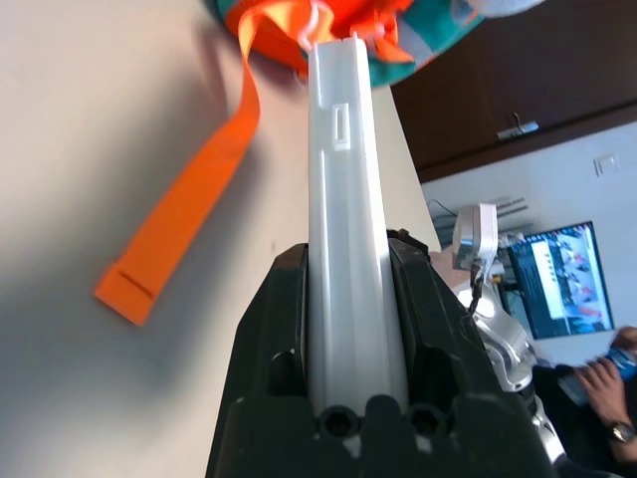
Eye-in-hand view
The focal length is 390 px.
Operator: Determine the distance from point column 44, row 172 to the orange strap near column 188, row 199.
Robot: 7 centimeters
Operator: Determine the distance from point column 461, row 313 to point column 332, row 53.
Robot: 11 centimeters
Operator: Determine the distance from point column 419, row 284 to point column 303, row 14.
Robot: 22 centimeters
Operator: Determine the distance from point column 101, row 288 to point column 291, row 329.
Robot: 13 centimeters
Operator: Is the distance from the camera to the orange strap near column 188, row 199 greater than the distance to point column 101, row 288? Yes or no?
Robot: Yes
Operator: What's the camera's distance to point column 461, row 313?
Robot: 9 centimeters
